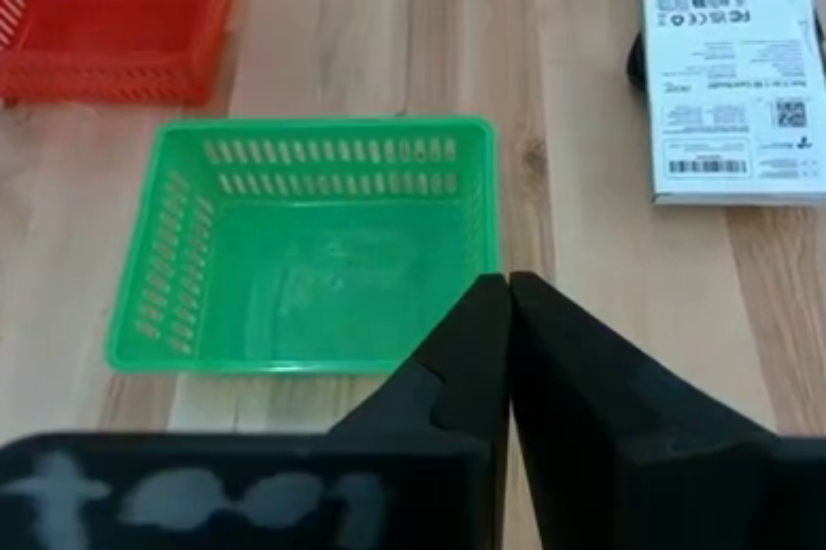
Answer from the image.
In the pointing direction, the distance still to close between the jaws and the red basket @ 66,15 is 33 centimeters.
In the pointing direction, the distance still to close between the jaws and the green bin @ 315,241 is 22 centimeters.
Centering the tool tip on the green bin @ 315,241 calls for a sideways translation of 8 centimeters left.
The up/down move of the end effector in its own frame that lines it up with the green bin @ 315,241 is 9 centimeters down.
